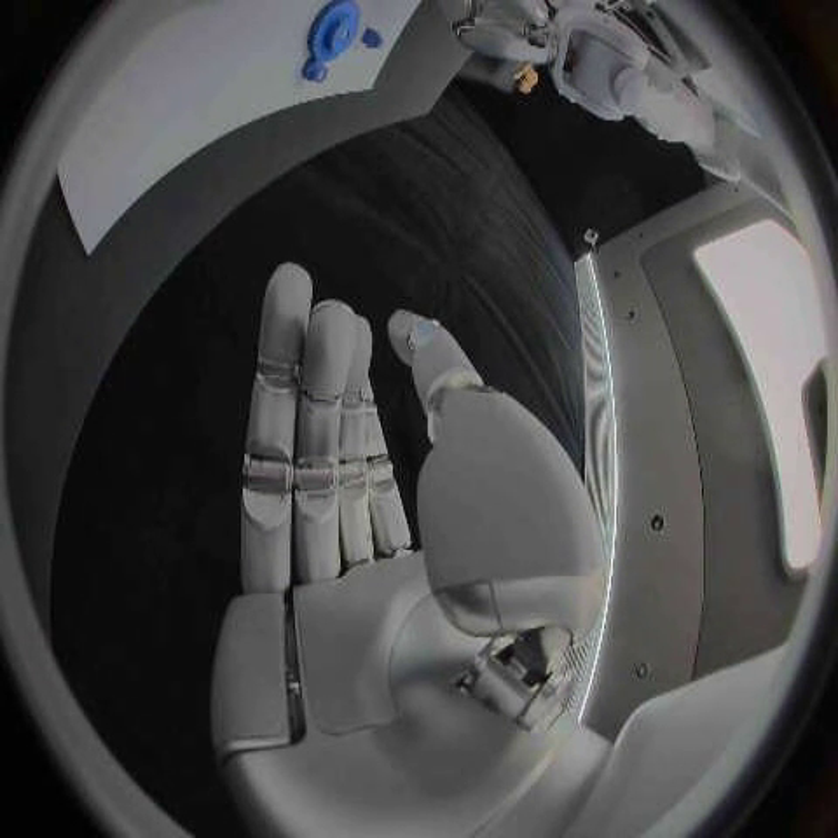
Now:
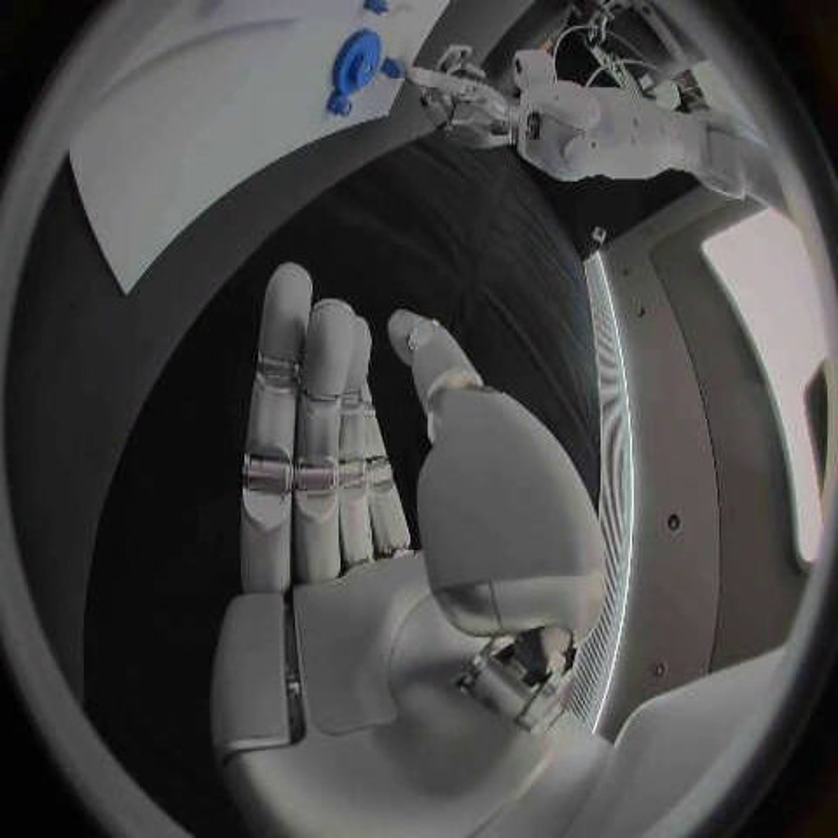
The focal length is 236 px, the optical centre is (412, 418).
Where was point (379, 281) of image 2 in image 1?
[361, 265]
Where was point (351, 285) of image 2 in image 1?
[332, 267]
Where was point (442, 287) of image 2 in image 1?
[427, 274]
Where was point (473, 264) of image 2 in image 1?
[461, 254]
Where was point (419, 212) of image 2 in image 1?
[407, 199]
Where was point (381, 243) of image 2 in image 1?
[365, 227]
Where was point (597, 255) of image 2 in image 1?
[589, 257]
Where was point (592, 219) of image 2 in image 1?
[585, 221]
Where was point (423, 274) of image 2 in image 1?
[407, 261]
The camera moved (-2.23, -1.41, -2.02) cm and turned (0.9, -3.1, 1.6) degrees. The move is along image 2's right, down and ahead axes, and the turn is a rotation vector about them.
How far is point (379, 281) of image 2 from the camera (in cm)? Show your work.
In image 1: (361, 265)
Lens distortion: too large to triangulate
Depth by eye ≈ 58.5 cm
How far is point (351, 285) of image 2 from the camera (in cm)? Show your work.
In image 1: (332, 267)
Lens distortion: too large to triangulate
Depth by eye ≈ 53.7 cm
